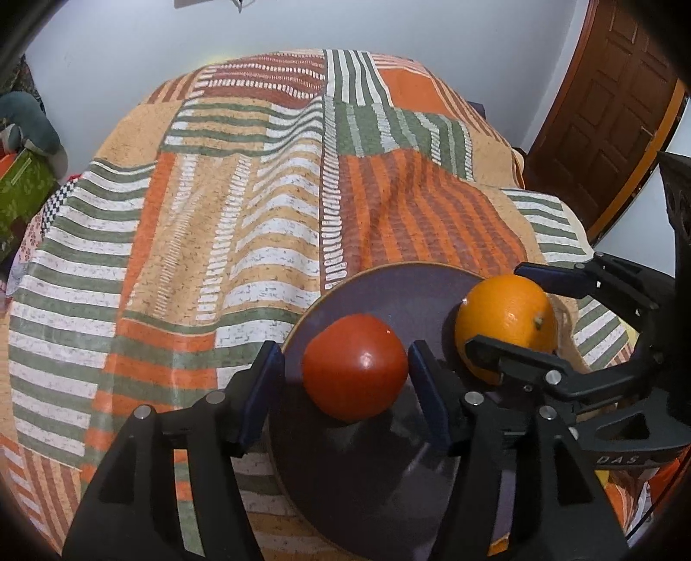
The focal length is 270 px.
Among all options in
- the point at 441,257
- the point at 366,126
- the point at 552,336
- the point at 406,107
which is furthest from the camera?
the point at 406,107

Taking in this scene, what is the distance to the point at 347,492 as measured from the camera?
0.099 m

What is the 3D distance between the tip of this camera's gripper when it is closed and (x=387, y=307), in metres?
0.040

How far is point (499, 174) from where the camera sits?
0.340 meters

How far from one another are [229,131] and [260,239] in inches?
7.00

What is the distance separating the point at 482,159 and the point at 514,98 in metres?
1.624

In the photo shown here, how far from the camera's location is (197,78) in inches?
9.96

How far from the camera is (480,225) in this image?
22.2 cm

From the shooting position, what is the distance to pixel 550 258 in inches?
8.33

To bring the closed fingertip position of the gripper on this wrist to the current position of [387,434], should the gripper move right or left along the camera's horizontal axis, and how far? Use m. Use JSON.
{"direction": "right", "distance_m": 0.022}

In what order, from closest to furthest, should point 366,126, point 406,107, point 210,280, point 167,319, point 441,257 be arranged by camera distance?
1. point 167,319
2. point 210,280
3. point 441,257
4. point 366,126
5. point 406,107

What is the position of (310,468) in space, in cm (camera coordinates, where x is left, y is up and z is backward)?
(1.7, -9.1, -10.3)

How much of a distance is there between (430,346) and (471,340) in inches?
1.61

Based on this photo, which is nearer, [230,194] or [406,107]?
[230,194]

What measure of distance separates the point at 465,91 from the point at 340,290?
160.0cm

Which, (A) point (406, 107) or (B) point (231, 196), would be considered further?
(A) point (406, 107)

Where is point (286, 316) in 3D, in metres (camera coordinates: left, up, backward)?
(0.034, -0.022, -0.147)

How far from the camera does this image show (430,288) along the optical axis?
16.6 centimetres

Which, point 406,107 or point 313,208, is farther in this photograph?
point 406,107

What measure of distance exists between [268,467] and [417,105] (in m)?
0.448

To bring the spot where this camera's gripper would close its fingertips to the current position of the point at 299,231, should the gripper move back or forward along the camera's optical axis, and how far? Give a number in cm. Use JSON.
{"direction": "forward", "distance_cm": 4.7}

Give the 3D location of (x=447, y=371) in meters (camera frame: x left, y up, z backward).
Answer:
(-0.037, -0.034, -0.088)

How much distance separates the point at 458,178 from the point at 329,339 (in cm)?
27.9

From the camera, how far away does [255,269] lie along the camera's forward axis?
15.5cm

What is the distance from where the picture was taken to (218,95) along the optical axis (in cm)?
24.8

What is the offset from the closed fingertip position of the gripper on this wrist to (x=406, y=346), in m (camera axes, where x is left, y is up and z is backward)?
(-0.035, -0.005, -0.018)

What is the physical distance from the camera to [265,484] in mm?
98
